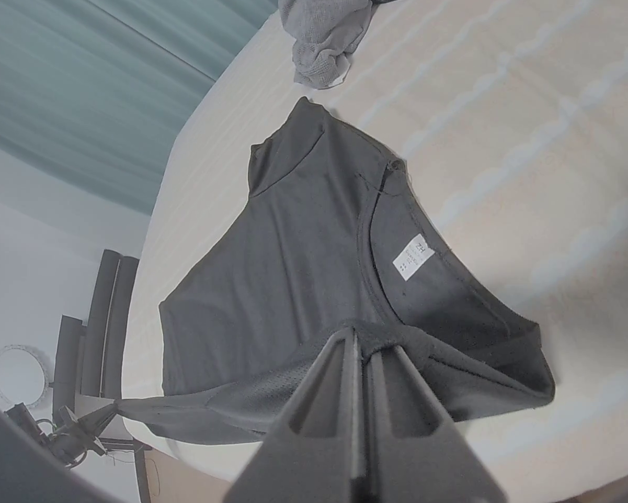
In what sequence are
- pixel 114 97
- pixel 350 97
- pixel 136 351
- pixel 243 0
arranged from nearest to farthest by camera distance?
pixel 350 97 < pixel 136 351 < pixel 243 0 < pixel 114 97

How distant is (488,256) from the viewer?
0.156 meters

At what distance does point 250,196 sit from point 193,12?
4.704 ft

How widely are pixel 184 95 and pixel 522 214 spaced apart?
1.906 m

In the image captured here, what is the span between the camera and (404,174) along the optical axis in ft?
0.710

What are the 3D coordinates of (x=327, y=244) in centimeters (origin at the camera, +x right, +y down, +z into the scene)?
(1.3, -0.7, 26.6)

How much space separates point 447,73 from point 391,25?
167 millimetres

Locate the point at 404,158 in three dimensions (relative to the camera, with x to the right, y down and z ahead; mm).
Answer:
(81, -82, 223)

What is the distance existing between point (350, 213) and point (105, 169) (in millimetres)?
2467

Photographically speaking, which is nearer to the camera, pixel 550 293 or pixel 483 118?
pixel 550 293

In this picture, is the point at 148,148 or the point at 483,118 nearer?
the point at 483,118

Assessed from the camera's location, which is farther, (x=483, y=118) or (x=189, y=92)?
(x=189, y=92)

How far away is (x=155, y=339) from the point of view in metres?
0.638

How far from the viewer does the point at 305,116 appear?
0.319 m

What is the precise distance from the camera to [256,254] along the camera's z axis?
35.9cm

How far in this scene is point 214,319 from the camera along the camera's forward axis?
40.8 cm

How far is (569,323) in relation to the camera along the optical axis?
0.111m

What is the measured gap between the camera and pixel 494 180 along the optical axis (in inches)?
6.27

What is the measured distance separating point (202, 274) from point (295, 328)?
28.0 cm

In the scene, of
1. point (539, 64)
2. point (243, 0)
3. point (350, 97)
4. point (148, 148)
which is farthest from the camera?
point (148, 148)

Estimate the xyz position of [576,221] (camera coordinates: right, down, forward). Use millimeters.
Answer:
(154, -10, 115)

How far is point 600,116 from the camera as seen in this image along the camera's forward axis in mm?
102

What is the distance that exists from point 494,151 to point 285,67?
0.517 meters
